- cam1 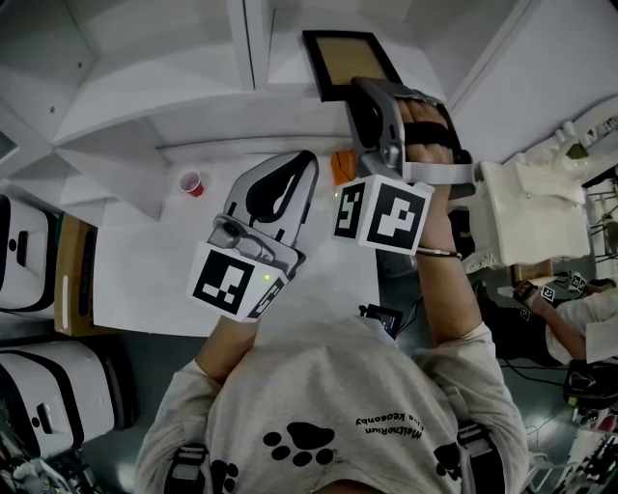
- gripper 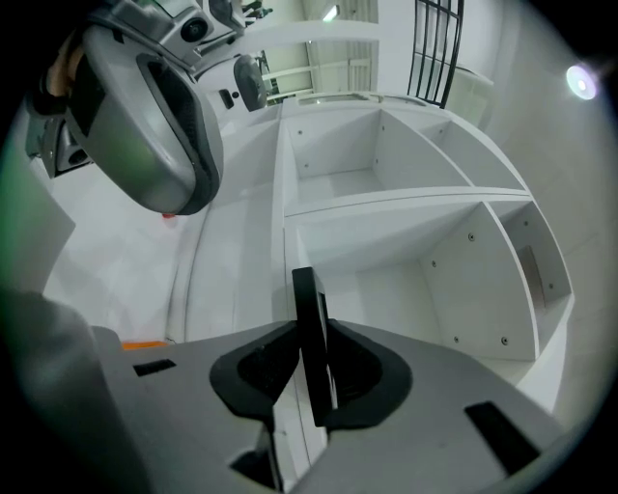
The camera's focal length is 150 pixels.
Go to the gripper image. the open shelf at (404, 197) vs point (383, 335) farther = The open shelf at (404, 197)
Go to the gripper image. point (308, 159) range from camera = 50.3 cm
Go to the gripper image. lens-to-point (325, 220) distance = 16.5 cm
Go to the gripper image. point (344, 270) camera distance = 33.8 cm
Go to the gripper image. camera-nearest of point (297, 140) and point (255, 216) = Point (297, 140)
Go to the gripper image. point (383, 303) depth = 32.3 cm
